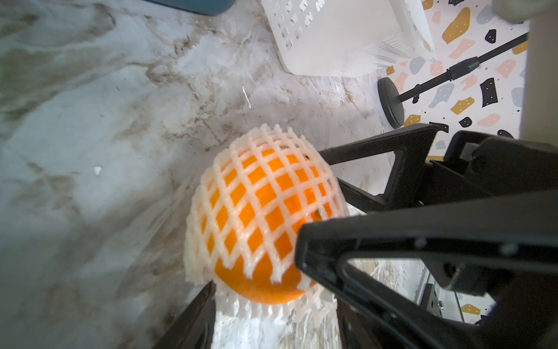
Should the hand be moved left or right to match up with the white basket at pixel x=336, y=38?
right
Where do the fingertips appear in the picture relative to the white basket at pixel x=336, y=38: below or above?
below
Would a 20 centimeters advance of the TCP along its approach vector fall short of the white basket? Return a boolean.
false
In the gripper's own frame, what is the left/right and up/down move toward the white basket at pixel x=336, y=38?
4.6 centimeters right / 11.2 centimeters up
